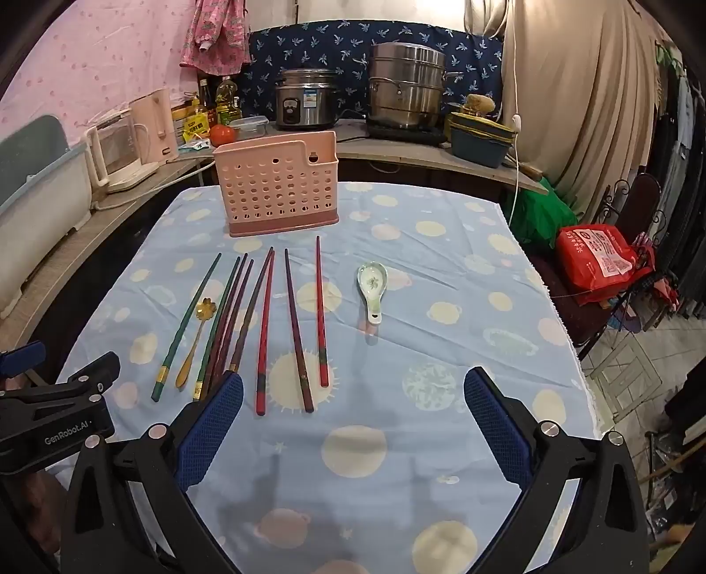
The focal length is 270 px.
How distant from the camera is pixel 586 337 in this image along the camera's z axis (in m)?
0.685

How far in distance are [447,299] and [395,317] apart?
7.4cm

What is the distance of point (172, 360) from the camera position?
0.788ft

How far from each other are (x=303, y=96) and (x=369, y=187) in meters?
0.580

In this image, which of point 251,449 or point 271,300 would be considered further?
point 271,300

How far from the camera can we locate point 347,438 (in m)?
0.202

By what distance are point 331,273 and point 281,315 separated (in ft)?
0.288

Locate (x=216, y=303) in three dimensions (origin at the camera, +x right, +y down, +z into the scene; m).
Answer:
(-0.169, 0.008, 0.305)

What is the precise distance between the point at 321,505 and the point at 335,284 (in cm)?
24.3

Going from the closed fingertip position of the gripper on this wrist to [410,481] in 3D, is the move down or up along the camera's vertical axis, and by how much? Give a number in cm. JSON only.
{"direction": "down", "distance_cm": 10.7}

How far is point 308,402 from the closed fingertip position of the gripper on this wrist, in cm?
11.5

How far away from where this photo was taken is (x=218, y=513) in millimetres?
142

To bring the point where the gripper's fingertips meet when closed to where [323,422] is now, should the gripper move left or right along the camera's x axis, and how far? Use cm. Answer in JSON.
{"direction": "left", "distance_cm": 2.7}

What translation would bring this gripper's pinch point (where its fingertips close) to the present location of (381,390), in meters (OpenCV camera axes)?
(0.022, 0.048, 0.106)

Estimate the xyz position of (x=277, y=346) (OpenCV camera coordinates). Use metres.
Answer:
(-0.078, 0.050, 0.265)

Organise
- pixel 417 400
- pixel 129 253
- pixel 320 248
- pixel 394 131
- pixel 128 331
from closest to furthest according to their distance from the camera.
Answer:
pixel 417 400 → pixel 128 331 → pixel 320 248 → pixel 129 253 → pixel 394 131

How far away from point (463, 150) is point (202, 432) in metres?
0.903

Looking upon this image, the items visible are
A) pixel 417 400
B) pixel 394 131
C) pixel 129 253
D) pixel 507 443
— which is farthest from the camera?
pixel 394 131

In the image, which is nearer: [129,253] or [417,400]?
[417,400]

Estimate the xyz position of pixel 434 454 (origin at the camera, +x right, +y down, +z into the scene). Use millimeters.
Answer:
(65, 129, 191)

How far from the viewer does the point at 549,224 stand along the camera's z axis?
31.01 inches

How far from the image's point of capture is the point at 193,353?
0.822ft

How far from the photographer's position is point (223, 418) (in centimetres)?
8.7

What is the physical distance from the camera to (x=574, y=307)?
0.718 meters

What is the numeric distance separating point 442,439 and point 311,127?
1061 millimetres

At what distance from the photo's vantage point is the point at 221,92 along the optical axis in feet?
2.539

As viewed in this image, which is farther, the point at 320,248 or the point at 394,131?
the point at 394,131
